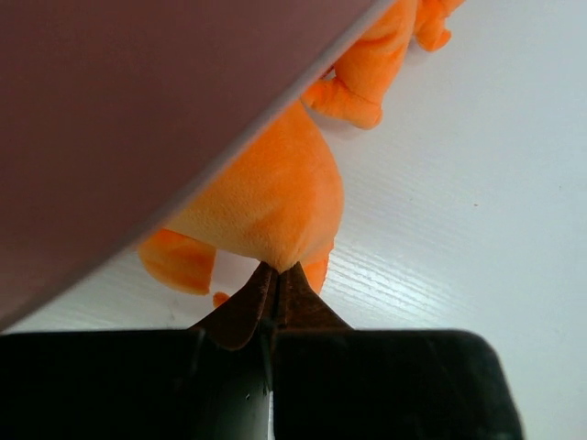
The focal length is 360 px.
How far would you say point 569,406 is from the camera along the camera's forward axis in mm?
297

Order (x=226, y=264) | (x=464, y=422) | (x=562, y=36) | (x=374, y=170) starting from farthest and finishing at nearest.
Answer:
1. (x=562, y=36)
2. (x=374, y=170)
3. (x=226, y=264)
4. (x=464, y=422)

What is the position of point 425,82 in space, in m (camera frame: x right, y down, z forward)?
(0.095, -0.105, 0.262)

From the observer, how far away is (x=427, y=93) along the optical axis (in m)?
0.263

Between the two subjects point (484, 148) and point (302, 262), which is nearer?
point (302, 262)

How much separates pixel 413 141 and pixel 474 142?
0.055 metres

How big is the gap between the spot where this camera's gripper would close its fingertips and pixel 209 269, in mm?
46

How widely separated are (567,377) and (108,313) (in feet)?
1.163

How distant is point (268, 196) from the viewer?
0.431 ft

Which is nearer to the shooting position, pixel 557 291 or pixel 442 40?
pixel 442 40

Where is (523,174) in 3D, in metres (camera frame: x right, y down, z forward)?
(0.183, -0.041, 0.287)

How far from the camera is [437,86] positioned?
265 millimetres

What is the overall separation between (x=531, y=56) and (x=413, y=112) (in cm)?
12.7

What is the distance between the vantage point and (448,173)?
0.875 ft

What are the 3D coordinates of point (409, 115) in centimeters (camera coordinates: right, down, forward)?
(8.2, -8.0, 25.8)

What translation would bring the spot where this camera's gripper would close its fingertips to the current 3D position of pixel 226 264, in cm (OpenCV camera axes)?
(-3.7, 0.8, 7.0)

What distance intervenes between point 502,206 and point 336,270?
0.487 ft

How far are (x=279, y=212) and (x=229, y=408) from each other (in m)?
0.082

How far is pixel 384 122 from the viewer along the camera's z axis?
0.828 ft

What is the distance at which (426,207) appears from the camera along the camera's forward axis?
0.261 m

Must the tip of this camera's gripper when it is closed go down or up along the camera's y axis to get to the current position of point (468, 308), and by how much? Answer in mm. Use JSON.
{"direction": "down", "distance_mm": 47}

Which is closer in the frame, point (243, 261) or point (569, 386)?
point (243, 261)

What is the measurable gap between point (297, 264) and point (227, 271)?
98 millimetres

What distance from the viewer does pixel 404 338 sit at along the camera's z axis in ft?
0.111

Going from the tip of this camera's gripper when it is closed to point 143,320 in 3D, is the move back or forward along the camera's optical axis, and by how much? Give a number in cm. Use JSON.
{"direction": "forward", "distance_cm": 5.6}

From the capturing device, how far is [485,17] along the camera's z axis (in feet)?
0.915

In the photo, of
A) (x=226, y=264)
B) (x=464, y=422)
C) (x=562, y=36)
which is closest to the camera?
(x=464, y=422)
